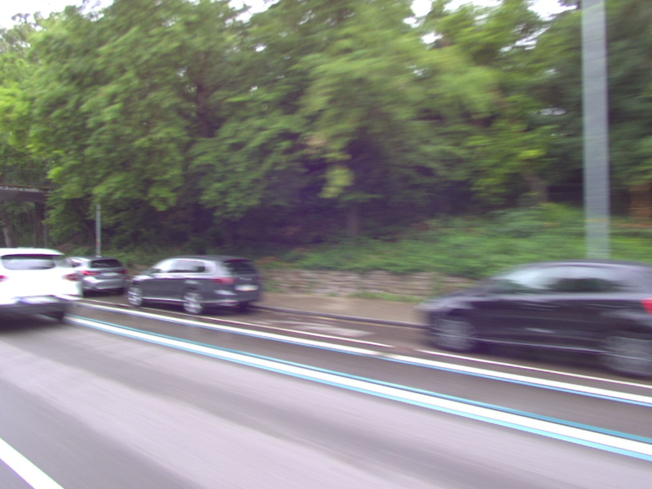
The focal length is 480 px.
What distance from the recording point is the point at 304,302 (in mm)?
14856

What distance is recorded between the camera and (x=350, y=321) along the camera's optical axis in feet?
36.5

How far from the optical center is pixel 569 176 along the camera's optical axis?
48.2 feet

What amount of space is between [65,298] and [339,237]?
11.3m

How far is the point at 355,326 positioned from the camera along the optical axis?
35.8 feet

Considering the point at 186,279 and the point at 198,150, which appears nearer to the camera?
the point at 186,279

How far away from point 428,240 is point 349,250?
280cm

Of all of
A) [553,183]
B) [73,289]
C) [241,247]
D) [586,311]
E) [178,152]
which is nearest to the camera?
[586,311]

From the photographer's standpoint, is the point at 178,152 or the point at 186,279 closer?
the point at 186,279

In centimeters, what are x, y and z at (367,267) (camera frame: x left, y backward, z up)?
(-127, -1482, -69)

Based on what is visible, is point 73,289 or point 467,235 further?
point 467,235

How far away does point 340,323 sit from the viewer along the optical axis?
11.3 meters

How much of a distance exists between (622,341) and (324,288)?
10418mm

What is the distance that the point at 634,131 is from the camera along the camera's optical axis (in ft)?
43.9

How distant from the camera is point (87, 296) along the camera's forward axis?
357 inches

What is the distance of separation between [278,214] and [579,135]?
1338 centimetres

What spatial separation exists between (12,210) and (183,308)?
30989 millimetres

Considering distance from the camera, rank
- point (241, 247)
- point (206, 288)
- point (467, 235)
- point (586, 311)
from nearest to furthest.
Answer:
point (586, 311) → point (206, 288) → point (467, 235) → point (241, 247)

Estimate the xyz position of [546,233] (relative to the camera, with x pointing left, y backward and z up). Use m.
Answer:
(-5.99, -13.18, 0.29)

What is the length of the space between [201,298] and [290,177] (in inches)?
483

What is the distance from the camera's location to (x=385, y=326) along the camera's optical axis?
1054 cm

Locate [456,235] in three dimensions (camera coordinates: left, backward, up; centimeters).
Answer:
(-407, -1510, 28)

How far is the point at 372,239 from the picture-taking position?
17.6 meters
